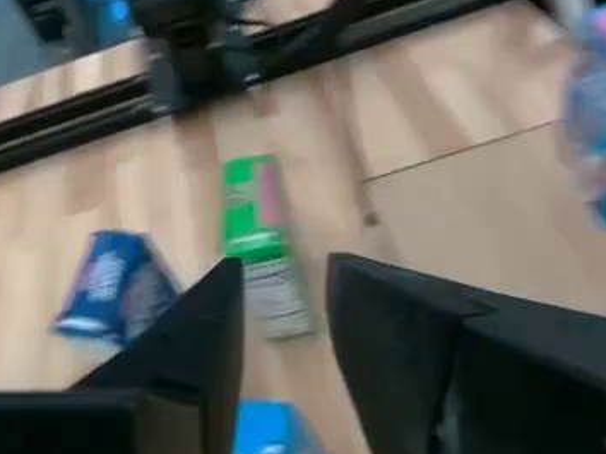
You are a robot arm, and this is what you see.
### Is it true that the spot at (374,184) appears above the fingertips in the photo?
Yes

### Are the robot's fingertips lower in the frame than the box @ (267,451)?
No

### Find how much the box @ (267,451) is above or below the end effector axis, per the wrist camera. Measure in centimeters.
Down: 14.4 cm

